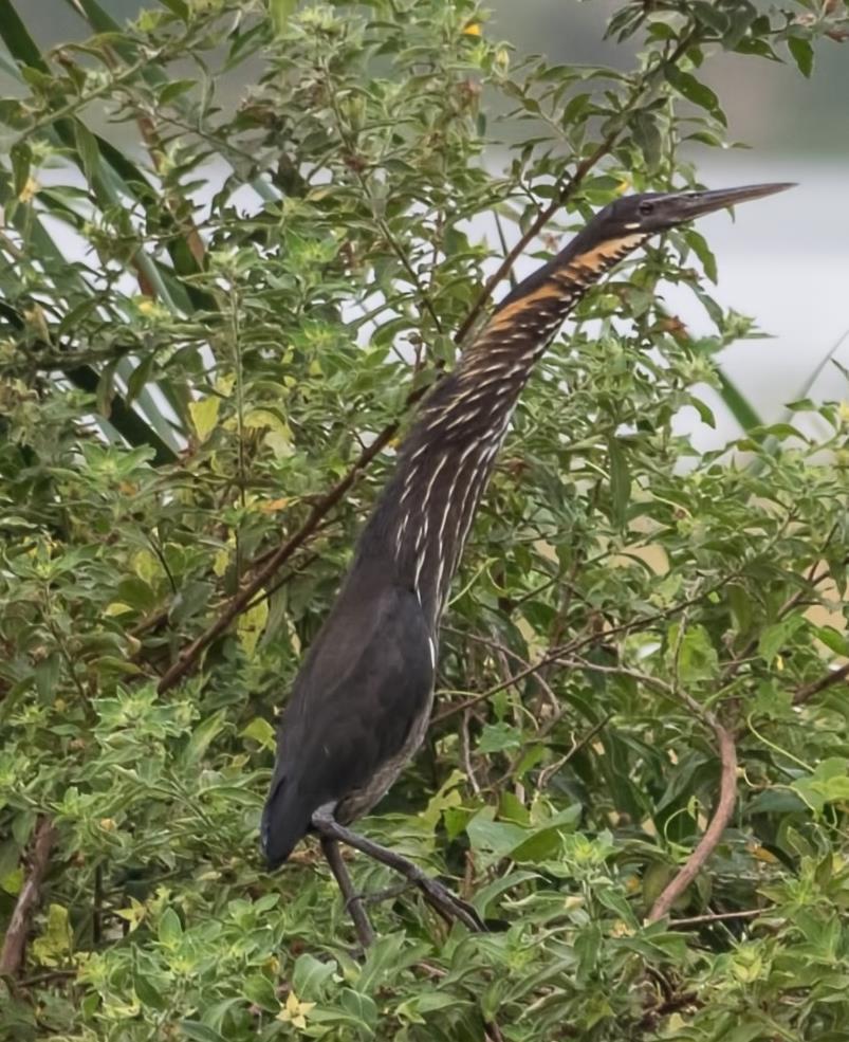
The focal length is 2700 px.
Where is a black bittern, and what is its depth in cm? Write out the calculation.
Position in the image: (421, 565)
Edges: (278, 861), (616, 200)
Size in the image = √((616 − 278)² + (861 − 200)²) = 742 px
Physical size ≈ 46.0 cm
Depth = focal length × physical size ÷ size in the image = 2700 × 46.0 ÷ 742 = 167.4 cm
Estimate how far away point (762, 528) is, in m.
1.720
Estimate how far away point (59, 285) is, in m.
1.867
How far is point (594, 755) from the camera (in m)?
1.819
